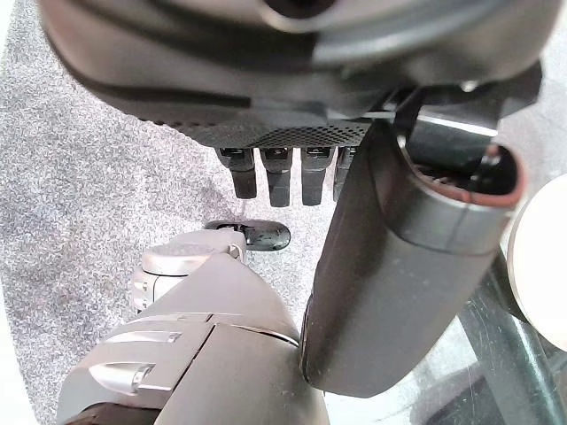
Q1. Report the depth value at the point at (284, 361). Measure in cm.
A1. ~12.3 cm

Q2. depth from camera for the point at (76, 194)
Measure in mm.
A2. ~543 mm

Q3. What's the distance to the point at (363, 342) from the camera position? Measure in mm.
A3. ~68 mm

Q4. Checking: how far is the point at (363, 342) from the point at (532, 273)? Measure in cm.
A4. ~31.3 cm

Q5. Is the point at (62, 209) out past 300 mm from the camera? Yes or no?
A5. yes

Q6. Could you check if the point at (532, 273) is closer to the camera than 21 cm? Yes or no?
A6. no

